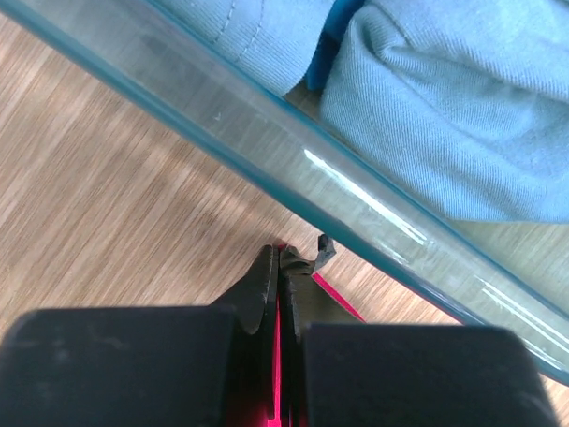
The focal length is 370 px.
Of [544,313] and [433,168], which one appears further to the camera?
[433,168]

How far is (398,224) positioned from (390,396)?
0.133ft

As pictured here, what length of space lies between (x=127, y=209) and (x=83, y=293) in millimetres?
39

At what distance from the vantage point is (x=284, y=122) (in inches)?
2.38

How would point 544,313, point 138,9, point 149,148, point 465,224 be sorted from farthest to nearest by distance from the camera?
point 465,224
point 149,148
point 544,313
point 138,9

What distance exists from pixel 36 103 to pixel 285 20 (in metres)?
0.100

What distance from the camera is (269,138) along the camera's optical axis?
6.0 cm

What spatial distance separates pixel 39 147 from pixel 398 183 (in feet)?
0.426

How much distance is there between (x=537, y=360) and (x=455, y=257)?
0.034m

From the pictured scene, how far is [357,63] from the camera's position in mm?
95

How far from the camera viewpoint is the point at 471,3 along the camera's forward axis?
0.080 meters

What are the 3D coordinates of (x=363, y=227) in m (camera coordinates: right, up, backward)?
(0.014, -0.002, -0.066)

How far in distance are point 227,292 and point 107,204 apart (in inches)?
2.86

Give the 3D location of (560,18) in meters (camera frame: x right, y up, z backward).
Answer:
(0.068, 0.048, -0.090)

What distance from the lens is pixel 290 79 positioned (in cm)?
8.9

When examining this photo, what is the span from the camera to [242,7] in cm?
7.7

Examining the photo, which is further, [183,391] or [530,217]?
[530,217]

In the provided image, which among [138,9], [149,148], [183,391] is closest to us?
[183,391]

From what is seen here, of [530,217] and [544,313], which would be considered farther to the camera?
[530,217]

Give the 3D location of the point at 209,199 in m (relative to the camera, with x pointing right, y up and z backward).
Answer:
(-0.030, 0.005, -0.146)

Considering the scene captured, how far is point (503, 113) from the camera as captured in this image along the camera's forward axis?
0.364ft

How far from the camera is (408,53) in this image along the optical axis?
0.298 ft

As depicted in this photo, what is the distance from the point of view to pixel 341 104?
10.9 cm
